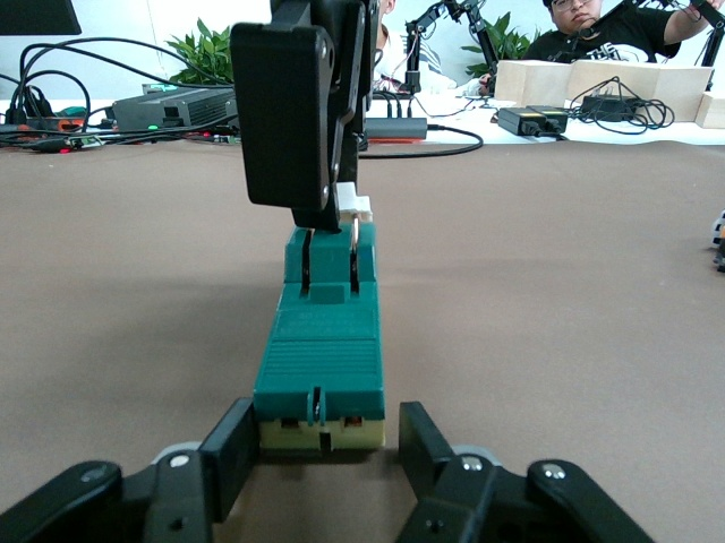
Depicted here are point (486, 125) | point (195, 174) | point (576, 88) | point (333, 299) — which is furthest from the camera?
point (576, 88)

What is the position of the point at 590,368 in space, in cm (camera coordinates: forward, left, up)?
(19.0, -9.8, -4.0)

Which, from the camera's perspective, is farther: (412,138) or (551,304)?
(412,138)

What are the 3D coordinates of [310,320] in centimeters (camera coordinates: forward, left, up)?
(17.6, 2.2, -1.8)

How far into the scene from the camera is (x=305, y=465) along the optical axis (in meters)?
0.148

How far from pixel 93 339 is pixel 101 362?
0.074ft

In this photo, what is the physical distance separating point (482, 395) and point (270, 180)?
0.118 metres

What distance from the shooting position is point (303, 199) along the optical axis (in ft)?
0.539

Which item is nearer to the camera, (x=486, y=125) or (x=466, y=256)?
(x=466, y=256)

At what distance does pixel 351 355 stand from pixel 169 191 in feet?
1.139

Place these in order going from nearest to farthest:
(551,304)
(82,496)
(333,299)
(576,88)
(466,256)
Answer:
(82,496)
(333,299)
(551,304)
(466,256)
(576,88)

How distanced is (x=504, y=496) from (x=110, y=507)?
0.087m

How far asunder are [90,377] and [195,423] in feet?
0.201

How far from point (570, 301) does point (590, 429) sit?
94 mm

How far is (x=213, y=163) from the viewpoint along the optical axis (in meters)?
0.526

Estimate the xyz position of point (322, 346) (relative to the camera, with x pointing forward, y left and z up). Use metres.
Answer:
(0.161, 0.016, -0.026)

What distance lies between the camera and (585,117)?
0.816 meters

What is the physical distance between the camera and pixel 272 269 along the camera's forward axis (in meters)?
0.279

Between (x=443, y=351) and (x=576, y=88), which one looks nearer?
(x=443, y=351)

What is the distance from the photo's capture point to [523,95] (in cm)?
98.1

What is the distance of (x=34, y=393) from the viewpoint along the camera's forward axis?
181 millimetres

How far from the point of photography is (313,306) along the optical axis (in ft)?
0.607

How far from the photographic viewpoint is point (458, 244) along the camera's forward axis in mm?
307
